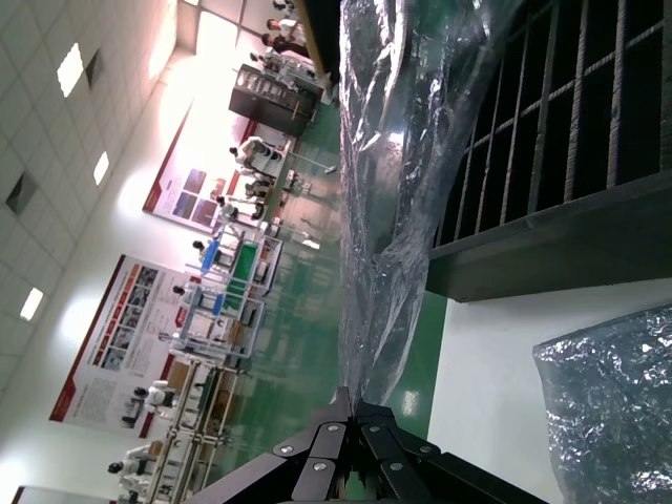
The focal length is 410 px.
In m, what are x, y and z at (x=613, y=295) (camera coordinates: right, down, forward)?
(0.287, 0.047, 0.417)

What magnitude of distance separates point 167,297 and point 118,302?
735 mm

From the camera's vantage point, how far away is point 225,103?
24.721 ft

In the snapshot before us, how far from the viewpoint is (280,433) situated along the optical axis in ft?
12.228

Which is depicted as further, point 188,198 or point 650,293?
point 188,198

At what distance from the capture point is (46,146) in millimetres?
4864

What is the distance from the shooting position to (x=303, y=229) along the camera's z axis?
5698 mm

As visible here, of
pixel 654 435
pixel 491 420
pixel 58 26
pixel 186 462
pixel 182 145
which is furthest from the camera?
pixel 182 145

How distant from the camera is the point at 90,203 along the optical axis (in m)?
6.482

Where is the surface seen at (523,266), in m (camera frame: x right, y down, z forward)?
(0.204, 0.017, 0.439)

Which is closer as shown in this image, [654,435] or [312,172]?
[654,435]

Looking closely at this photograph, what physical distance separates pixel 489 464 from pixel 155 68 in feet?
26.552

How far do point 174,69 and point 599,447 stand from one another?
844.4 cm

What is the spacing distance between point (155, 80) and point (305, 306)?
5400mm

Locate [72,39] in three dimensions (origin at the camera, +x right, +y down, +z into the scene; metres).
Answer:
(-2.964, -2.401, 4.641)

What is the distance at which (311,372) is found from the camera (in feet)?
11.630

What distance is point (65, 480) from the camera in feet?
18.793

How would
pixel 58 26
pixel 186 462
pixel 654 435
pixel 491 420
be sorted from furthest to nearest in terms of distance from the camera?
pixel 186 462
pixel 58 26
pixel 491 420
pixel 654 435

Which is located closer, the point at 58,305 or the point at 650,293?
the point at 650,293

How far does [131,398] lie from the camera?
623.8 cm

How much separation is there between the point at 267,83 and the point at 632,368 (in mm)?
7327

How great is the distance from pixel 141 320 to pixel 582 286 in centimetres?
698.4

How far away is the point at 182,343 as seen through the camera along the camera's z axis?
20.024 feet
